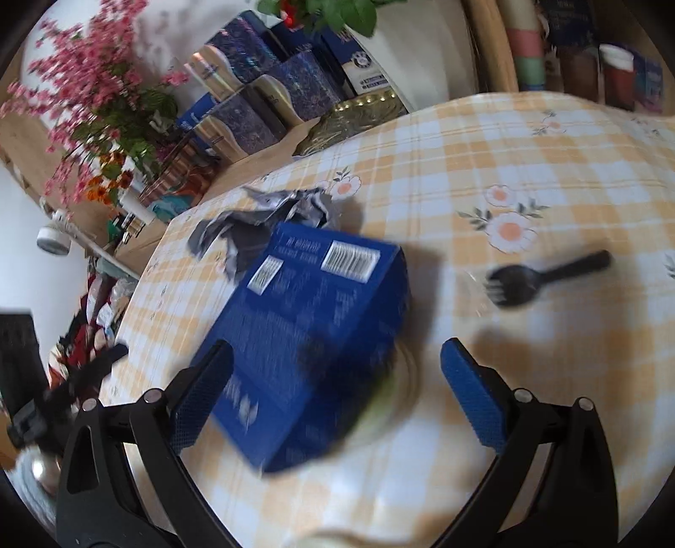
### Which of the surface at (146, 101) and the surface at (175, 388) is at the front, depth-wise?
The surface at (175, 388).

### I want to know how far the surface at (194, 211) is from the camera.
50 centimetres.

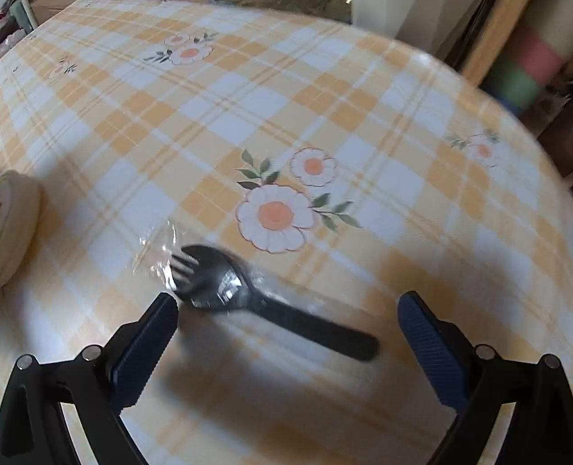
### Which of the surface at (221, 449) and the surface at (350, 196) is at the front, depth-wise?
The surface at (221, 449).

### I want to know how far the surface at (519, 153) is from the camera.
17 centimetres.

